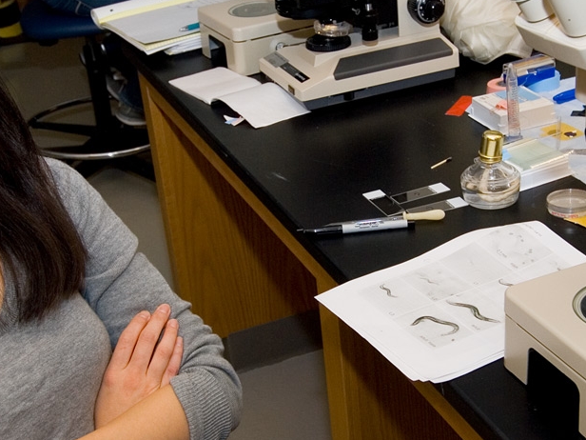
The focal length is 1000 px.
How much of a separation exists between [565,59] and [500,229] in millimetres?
361

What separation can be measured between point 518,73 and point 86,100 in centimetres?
225

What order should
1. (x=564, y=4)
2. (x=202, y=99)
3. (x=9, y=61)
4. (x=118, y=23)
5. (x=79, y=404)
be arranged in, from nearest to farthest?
(x=564, y=4) → (x=79, y=404) → (x=202, y=99) → (x=118, y=23) → (x=9, y=61)

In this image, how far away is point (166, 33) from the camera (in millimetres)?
2109

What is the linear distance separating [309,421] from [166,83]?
2.71 ft

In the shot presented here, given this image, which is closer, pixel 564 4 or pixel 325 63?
pixel 564 4

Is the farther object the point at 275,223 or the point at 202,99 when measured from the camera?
the point at 202,99

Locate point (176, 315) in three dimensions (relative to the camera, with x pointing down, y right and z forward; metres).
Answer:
(0.12, -0.15, 1.30)

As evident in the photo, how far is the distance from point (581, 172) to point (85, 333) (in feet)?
2.41

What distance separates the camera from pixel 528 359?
1.01 meters

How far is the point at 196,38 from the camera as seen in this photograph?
6.93 ft

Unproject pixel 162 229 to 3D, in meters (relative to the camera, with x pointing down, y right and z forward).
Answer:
(0.03, -0.40, 3.05)

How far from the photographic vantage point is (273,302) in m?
2.45

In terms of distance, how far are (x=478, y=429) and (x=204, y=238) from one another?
1.37 meters

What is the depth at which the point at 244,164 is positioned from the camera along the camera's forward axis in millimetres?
1578

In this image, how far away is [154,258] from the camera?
288 centimetres

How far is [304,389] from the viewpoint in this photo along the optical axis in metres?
2.36

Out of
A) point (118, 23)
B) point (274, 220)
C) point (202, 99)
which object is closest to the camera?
point (274, 220)

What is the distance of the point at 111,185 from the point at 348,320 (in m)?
2.26

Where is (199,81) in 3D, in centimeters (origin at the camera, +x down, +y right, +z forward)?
(-27, -18, 192)

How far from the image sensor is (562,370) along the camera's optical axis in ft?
3.11

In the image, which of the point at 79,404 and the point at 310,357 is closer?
the point at 79,404

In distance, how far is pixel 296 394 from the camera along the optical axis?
7.68ft
